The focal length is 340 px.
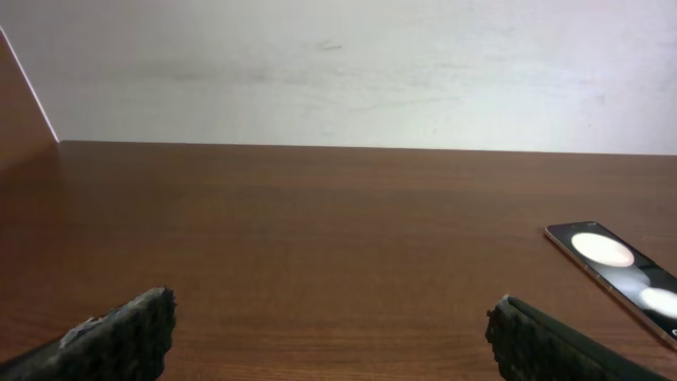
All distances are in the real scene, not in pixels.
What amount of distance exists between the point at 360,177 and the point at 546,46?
13.82 inches

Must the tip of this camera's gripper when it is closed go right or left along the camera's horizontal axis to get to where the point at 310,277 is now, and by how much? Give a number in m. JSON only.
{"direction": "left", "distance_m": 0.028}

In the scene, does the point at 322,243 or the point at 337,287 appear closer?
the point at 337,287

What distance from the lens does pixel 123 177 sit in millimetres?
519

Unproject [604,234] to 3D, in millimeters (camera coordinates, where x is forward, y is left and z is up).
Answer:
(391, -306, -50)

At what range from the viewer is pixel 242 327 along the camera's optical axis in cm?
28.9

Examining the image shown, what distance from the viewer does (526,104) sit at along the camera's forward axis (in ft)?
1.867

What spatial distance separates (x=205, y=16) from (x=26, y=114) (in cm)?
35.9

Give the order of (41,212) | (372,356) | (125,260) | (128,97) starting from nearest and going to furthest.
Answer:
(372,356)
(125,260)
(41,212)
(128,97)

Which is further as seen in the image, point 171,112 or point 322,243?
point 171,112

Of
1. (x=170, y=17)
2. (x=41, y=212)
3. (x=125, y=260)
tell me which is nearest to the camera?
(x=125, y=260)

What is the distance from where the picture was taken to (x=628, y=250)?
0.367m

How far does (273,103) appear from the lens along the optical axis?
0.588 m

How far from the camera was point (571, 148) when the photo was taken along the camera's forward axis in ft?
1.982

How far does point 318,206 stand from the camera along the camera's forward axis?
0.453m

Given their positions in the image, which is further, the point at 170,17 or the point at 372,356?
the point at 170,17

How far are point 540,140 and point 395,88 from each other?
27.5 cm

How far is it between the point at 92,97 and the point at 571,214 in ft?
2.540

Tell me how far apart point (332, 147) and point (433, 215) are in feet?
0.822

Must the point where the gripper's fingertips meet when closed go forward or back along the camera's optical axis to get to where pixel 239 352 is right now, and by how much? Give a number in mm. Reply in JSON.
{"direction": "forward", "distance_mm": 173}

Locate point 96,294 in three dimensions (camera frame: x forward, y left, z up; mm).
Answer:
(318, 227, -97)

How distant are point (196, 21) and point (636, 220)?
0.673m

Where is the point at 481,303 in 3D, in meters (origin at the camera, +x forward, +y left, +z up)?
(0.314, -0.131, -0.103)

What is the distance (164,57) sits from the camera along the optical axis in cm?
55.5

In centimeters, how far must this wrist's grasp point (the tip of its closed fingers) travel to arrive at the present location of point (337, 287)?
24.1

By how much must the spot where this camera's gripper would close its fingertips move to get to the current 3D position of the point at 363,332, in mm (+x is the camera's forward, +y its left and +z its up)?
(191, -21, -84)

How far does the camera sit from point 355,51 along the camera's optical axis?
0.540 m
